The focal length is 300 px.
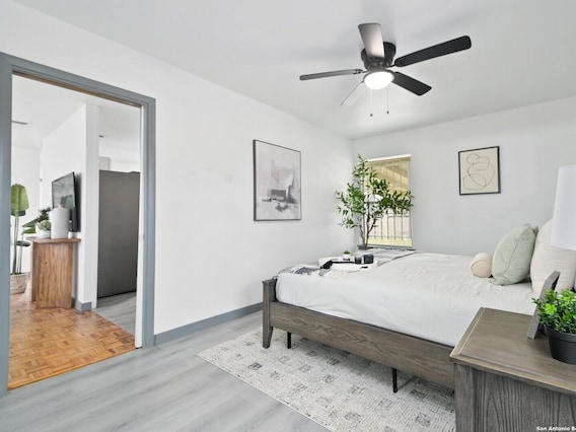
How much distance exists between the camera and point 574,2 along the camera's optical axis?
6.38 feet

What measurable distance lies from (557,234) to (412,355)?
1.17 meters

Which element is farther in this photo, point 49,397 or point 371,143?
point 371,143

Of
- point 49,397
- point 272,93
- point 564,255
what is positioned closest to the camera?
point 564,255

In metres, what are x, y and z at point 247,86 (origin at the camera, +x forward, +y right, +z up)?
(3.36, -0.44, 1.46)

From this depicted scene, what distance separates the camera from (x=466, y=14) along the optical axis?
2.10 meters

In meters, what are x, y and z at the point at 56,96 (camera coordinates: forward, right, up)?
(3.61, -2.73, 1.41)

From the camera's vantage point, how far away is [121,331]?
3116 millimetres

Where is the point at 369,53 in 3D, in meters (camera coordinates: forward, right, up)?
(2.16, 0.61, 1.21)

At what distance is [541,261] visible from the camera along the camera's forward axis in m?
1.65

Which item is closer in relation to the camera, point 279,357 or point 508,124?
point 279,357

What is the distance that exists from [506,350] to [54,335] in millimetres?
3766

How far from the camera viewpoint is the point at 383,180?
4.92 metres

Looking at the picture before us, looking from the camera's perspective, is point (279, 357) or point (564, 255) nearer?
point (564, 255)

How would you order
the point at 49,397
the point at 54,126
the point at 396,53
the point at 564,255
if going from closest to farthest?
the point at 564,255, the point at 49,397, the point at 396,53, the point at 54,126

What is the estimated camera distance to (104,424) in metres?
1.72

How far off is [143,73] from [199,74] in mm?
559

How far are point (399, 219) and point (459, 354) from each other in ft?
13.8

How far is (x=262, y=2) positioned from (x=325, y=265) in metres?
2.05

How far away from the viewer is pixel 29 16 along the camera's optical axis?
2.16 metres

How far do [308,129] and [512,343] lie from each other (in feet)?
13.2

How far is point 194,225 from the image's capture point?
309cm

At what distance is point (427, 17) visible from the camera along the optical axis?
6.99 feet
